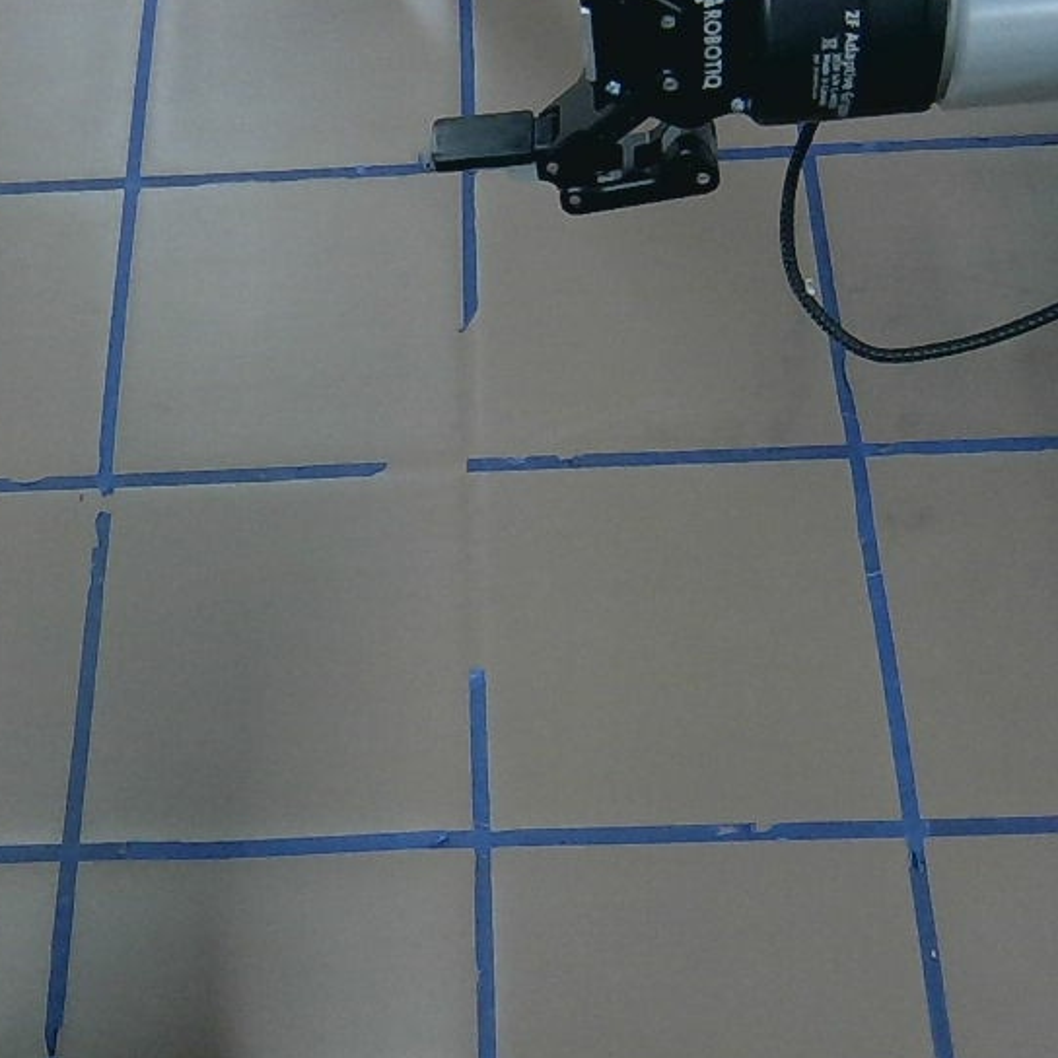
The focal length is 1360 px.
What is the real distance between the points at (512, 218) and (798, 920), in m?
0.497
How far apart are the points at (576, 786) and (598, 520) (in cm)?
16.9
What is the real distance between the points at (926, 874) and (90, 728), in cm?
49.6
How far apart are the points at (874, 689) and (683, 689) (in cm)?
11.2
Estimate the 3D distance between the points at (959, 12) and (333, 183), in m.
0.627
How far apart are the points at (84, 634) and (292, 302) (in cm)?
26.8
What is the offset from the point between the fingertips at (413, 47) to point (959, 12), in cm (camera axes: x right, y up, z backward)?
16.7, -0.8, 5.8
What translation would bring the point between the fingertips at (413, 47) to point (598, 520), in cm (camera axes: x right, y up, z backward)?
10.8, -17.3, -39.3
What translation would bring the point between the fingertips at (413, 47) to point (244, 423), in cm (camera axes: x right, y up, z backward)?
-12.2, -10.9, -43.5
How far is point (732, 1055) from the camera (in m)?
0.734
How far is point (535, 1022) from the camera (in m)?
0.742
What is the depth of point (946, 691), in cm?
80.4
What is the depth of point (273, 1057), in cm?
74.1
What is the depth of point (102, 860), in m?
0.793
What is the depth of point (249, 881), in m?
0.778
